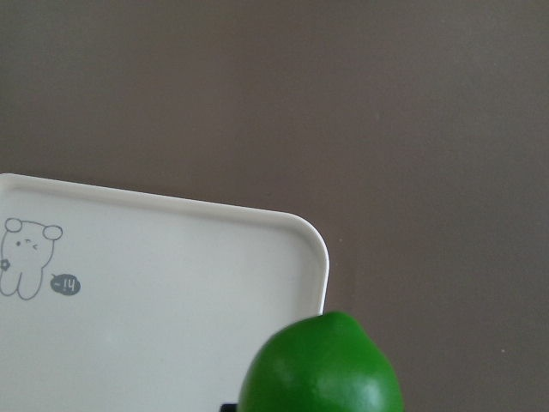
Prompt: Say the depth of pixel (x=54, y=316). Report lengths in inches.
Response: 12.2 in

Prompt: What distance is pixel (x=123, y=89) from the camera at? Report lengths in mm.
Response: 334 mm

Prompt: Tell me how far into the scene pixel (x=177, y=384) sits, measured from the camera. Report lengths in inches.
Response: 10.9 in

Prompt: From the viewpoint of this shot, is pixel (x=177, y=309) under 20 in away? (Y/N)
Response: Y

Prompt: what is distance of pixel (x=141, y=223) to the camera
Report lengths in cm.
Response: 30.6 cm

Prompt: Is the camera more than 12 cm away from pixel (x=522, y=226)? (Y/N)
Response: Y

